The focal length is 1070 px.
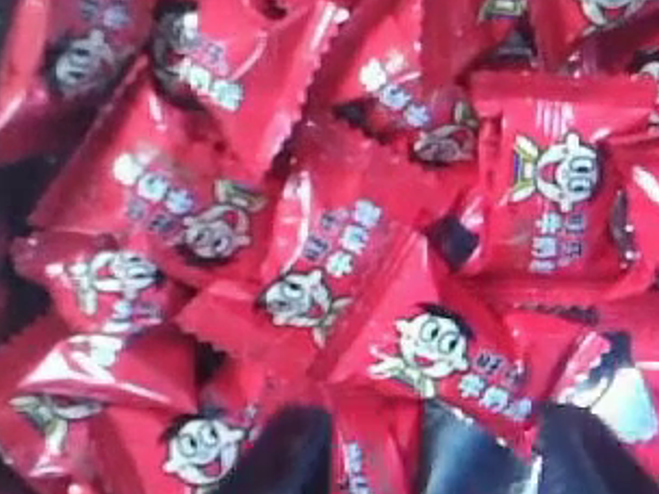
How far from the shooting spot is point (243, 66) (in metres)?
0.168

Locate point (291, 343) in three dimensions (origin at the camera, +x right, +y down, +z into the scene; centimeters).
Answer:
(-0.6, 1.6, 17.5)

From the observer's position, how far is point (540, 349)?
0.171 m

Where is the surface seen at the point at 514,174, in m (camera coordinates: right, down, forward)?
(0.029, -0.011, 0.166)

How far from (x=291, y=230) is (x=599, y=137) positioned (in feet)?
0.167

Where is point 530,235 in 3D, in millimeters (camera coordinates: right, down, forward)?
(32, -2, 167)

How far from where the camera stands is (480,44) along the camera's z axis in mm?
160

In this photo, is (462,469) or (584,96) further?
(462,469)

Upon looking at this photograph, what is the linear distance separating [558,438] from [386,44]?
0.080 metres

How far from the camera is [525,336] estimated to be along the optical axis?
17.1 cm

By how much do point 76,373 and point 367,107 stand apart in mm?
61

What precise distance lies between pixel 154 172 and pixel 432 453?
0.067 metres

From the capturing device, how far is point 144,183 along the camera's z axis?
17.2cm

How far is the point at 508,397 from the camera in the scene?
168 millimetres

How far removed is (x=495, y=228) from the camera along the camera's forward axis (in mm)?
168

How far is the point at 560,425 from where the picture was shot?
10.8 centimetres

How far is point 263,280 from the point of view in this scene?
0.177 m

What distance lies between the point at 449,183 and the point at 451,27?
0.096ft

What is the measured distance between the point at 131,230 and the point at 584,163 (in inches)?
2.86
